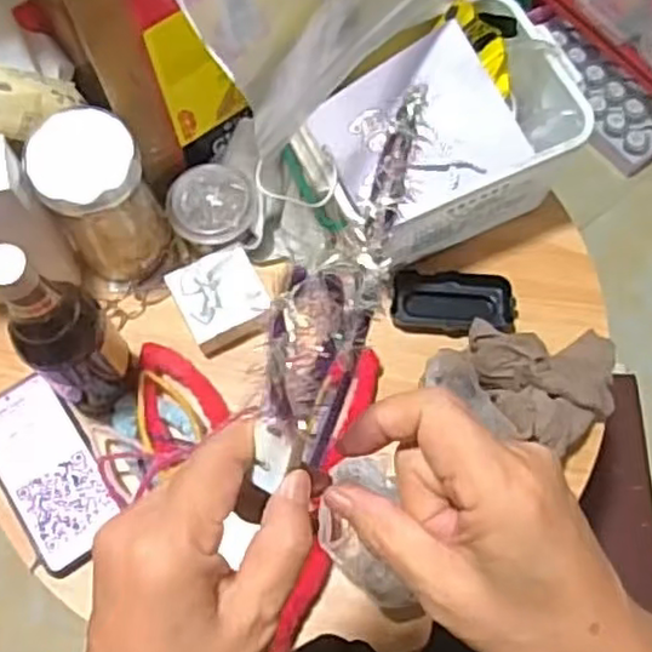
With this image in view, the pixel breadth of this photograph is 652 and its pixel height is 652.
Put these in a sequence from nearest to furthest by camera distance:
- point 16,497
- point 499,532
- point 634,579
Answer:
point 499,532, point 16,497, point 634,579

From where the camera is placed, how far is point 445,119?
26.53 inches

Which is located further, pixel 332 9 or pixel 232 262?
pixel 232 262

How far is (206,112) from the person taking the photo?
0.695 m

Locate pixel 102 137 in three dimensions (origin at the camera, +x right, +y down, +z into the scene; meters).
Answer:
(-0.173, -0.146, 0.611)

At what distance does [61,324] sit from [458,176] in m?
0.345

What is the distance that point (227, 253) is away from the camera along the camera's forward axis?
0.715 metres

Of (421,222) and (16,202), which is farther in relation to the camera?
(421,222)

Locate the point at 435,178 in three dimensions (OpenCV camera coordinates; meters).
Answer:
(0.095, -0.127, 0.676)

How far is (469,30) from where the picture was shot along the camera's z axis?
2.240ft

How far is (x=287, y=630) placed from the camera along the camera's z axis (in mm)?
607

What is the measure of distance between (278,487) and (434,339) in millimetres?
426

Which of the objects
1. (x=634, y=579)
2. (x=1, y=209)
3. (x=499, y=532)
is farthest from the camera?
(x=634, y=579)

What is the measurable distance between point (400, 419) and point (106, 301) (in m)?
0.497

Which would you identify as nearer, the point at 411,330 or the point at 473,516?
the point at 473,516

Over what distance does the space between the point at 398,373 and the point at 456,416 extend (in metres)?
0.428

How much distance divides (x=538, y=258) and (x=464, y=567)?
1.670 feet

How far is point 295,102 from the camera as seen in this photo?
1.787ft

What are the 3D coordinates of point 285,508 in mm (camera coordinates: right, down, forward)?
(-15, 66, 287)

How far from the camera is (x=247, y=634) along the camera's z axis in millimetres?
274

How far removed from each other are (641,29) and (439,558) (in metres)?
1.383

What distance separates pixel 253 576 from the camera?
11.00 inches

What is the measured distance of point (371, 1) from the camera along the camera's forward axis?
57.3 cm
